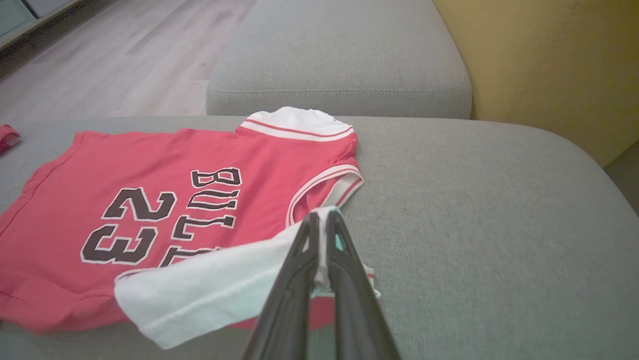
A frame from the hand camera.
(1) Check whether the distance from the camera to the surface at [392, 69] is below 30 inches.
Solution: Yep
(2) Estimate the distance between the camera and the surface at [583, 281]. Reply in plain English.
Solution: It's about 8.2 inches away.
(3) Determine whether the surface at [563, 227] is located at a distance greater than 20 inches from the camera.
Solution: Nope
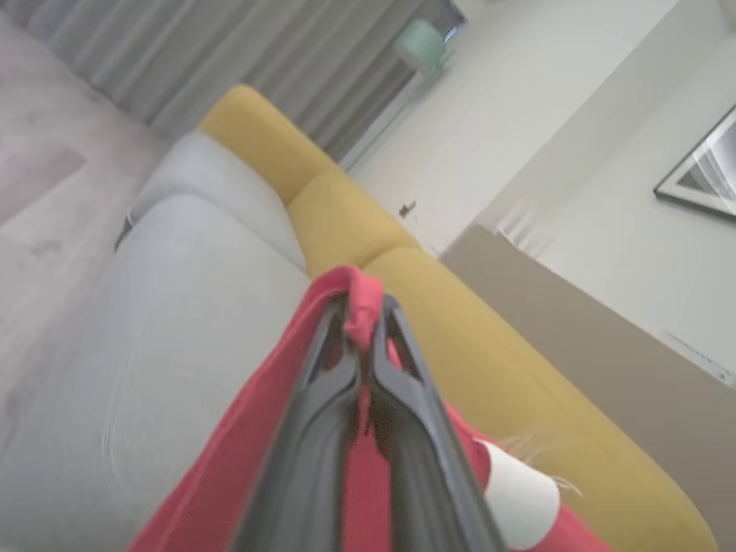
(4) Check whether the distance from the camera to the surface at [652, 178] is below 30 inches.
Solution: Nope
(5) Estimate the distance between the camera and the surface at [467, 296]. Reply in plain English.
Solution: It's about 50.0 inches away.
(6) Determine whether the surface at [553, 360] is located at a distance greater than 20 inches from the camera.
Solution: Yep
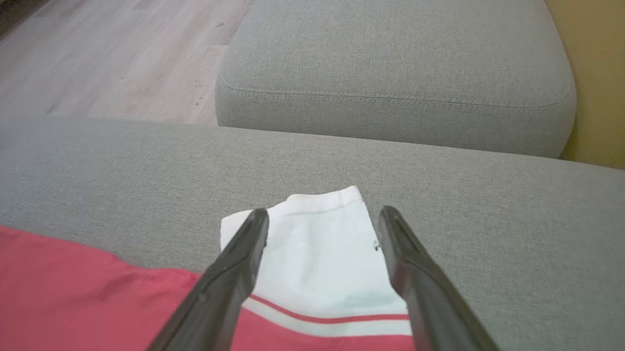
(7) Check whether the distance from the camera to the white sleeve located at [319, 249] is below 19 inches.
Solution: Yep
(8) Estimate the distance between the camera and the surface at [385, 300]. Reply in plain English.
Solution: It's about 7.4 inches away.
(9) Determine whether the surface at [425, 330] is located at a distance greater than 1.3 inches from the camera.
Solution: Yep
